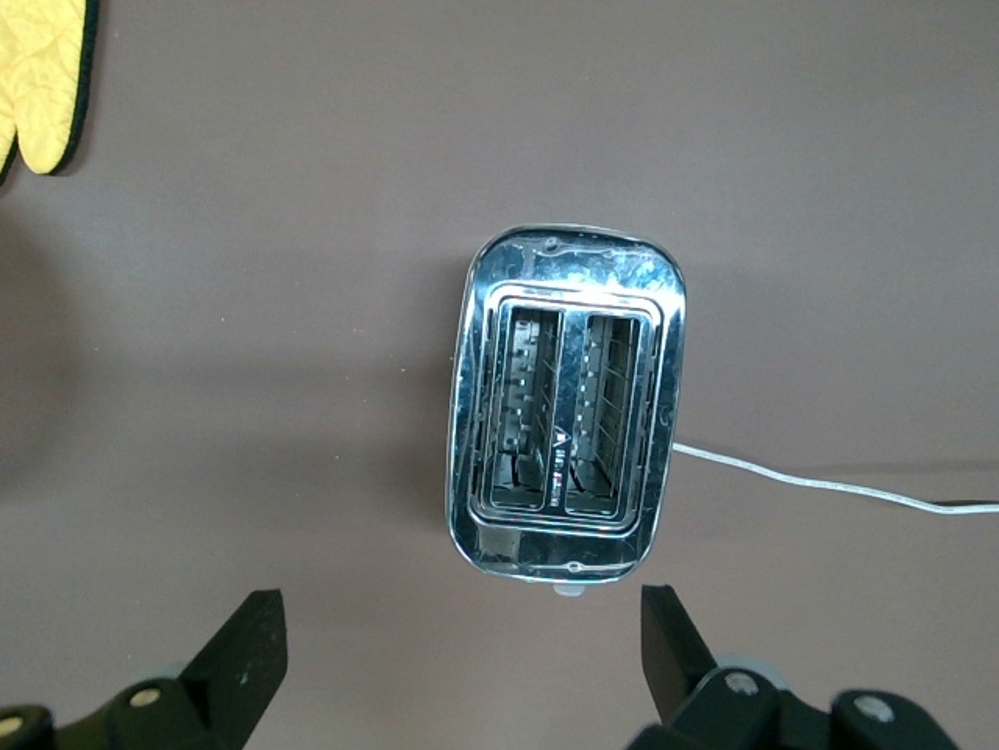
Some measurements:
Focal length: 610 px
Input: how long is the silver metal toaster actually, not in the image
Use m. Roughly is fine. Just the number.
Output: 0.25
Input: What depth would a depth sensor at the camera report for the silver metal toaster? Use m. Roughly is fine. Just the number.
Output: 0.41
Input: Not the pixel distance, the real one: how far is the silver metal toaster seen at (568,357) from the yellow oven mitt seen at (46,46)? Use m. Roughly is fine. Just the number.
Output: 0.55
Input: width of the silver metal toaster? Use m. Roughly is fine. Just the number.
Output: 0.16
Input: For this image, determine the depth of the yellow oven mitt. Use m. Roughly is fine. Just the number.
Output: 0.54
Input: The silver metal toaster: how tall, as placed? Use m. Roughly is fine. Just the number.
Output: 0.18
